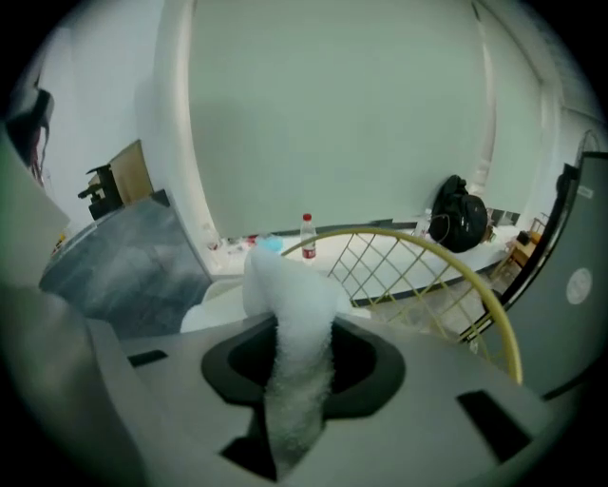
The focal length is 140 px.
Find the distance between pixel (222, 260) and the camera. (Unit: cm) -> 63.4 centimeters
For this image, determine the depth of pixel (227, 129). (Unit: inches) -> 16.2 inches
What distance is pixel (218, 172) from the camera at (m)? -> 0.486 meters
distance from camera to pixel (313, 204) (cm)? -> 62.2 centimeters
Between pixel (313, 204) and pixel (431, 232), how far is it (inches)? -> 29.5 inches
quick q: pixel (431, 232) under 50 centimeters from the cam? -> no
